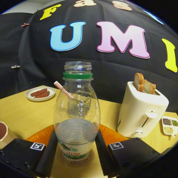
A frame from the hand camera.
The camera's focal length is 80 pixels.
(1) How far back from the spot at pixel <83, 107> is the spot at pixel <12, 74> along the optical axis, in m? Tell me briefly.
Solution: The gap is 0.528 meters.
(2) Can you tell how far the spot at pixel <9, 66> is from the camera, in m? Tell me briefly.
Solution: The camera is 0.564 meters from the spot at pixel <9, 66>.
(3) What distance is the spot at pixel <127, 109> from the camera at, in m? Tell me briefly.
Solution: Depth: 0.204 meters.
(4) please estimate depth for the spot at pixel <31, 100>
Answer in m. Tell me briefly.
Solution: The camera is 0.396 meters from the spot at pixel <31, 100>.
